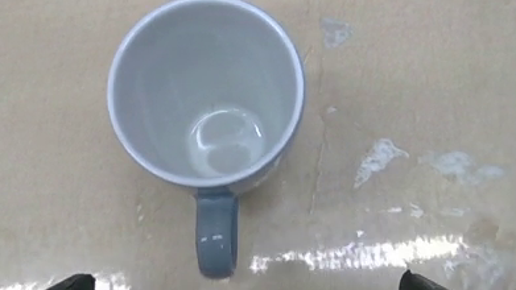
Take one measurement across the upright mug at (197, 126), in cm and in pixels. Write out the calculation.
Actual size ≈ 6.4 cm
Opposite edges: (106, 86), (277, 162)
Size in the image = sqrt((277 - 106)^2 + (162 - 86)^2) = 187 px
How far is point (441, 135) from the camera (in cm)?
26.1
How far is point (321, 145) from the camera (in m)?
0.26
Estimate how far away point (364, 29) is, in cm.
27.0
